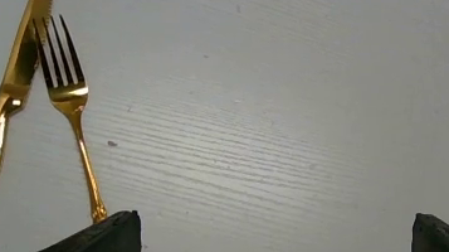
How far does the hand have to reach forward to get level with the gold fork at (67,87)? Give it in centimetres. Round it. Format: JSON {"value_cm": 19}
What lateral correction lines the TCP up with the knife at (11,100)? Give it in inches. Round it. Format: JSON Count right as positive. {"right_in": -8}
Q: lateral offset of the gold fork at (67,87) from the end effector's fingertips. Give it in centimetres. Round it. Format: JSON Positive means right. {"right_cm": -16}
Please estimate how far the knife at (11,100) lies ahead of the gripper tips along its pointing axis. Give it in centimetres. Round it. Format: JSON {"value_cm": 17}
